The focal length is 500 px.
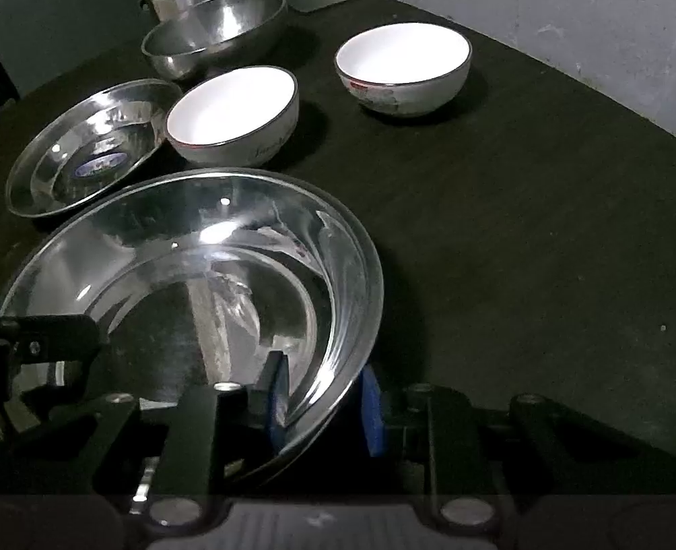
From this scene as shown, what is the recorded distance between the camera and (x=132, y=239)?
22.0 cm

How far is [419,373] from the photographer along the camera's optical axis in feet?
0.632

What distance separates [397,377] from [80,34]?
1.150m

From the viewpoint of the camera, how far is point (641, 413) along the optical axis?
0.159m

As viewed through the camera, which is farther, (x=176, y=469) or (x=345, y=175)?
(x=345, y=175)

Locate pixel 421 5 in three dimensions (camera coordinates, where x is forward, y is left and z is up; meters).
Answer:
(0.403, -0.078, 0.243)

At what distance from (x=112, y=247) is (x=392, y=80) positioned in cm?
20.8

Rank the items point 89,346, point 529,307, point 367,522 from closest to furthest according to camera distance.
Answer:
1. point 367,522
2. point 89,346
3. point 529,307

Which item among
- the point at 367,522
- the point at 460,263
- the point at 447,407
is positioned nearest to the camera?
the point at 367,522

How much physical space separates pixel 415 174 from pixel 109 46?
1.069 m

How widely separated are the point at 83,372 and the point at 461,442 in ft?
0.523

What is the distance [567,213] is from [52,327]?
0.233 metres

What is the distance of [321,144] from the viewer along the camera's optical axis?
301mm

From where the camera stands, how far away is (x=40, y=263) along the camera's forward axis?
193 mm

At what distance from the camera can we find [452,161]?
268 mm

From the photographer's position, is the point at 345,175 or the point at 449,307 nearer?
the point at 449,307

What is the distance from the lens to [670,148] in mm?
240

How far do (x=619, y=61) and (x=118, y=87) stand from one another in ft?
1.244

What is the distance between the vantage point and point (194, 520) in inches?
2.08

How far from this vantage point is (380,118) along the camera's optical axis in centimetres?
30.7

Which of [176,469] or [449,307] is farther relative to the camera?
[449,307]

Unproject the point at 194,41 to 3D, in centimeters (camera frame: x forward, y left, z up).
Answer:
(38.4, 12.4, 20.0)

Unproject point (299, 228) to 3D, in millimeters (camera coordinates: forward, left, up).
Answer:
(203, 16, 19)
